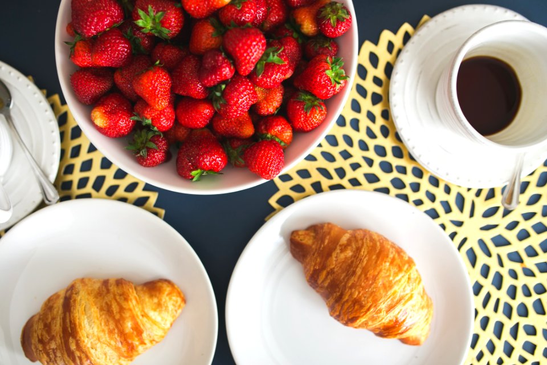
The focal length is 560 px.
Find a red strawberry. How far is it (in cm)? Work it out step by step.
Position in the image: (322, 77)
Opposite edges: (294, 85), (343, 71)
Apparent span = √((343 - 294)² + (85 - 71)²) = 51 px
Real span ≈ 3.7 cm
Depth = focal length × real span / apparent span = 560 × 3.7 / 51 = 40.6 cm
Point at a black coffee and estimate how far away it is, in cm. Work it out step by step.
Position in the image: (488, 93)
Opposite edges: (479, 56), (497, 132)
Apparent span = √((497 - 479)² + (132 - 56)²) = 78 px
Real span ≈ 6.5 cm
Depth = focal length × real span / apparent span = 560 × 6.5 / 78 = 46.7 cm
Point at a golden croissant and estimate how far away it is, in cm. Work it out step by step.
Position in the image: (364, 281)
Opposite edges: (294, 231), (428, 329)
Apparent span = √((428 - 294)² + (329 - 231)²) = 166 px
Real span ≈ 13.8 cm
Depth = focal length × real span / apparent span = 560 × 13.8 / 166 = 46.6 cm
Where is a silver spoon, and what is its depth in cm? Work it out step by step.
Position in the image: (513, 186)
Opposite edges: (507, 210), (522, 153)
Apparent span = √((522 - 507)² + (210 - 153)²) = 59 px
Real span ≈ 4.9 cm
Depth = focal length × real span / apparent span = 560 × 4.9 / 59 = 46.5 cm
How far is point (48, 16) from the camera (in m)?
0.486
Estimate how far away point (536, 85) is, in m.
0.455
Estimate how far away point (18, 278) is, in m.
0.483
